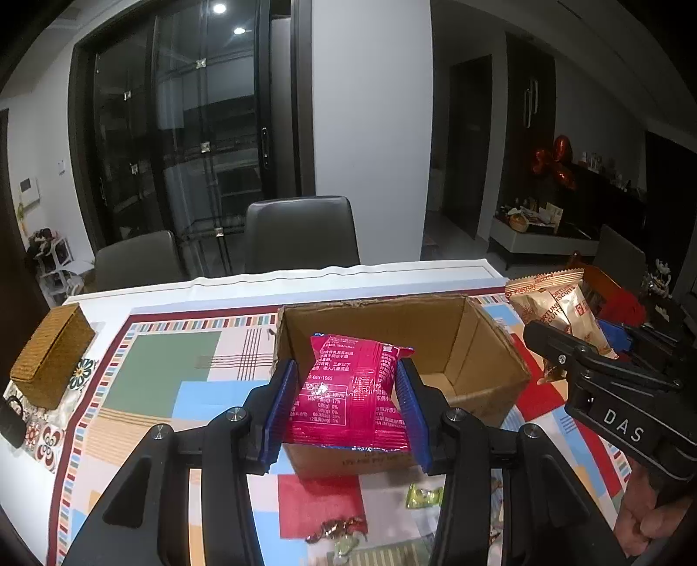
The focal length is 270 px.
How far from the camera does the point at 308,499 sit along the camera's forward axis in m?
0.240

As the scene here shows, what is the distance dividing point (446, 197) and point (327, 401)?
368.7 cm

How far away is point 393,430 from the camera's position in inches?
3.45

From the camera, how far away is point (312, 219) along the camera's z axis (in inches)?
34.20

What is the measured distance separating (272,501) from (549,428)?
0.396 m

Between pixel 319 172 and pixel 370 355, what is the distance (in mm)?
1273

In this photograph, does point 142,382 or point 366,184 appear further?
point 366,184

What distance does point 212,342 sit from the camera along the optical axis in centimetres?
45.5

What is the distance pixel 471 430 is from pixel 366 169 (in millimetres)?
1338

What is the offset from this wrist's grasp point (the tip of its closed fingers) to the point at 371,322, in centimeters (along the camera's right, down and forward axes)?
(3.1, -0.3, 18.7)

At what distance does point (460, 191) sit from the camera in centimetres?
287.2

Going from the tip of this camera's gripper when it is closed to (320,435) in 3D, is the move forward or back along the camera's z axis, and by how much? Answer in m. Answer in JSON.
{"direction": "back", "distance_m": 0.042}

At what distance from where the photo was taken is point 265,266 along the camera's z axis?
0.878 metres

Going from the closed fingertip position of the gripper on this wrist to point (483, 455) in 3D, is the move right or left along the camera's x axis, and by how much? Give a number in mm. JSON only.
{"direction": "right", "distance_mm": 36}

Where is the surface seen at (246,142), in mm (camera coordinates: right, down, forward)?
(-514, -801, 1165)

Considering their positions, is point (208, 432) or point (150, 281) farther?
point (150, 281)

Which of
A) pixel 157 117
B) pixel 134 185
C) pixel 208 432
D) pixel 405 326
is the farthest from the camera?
pixel 134 185

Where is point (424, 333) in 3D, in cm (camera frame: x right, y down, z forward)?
(10.3, 4.8, 33.6)

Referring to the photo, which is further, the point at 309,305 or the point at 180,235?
the point at 180,235

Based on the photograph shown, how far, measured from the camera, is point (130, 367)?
382 mm

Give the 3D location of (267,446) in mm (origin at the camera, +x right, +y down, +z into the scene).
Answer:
(-22, 42, 65)

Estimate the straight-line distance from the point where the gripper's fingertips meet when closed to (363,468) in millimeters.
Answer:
194

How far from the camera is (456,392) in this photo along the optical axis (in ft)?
1.141

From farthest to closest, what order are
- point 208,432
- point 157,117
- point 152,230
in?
1. point 152,230
2. point 157,117
3. point 208,432

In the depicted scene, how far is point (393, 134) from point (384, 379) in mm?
1338

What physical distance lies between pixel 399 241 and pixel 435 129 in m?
2.538

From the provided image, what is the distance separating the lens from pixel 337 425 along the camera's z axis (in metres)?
0.088
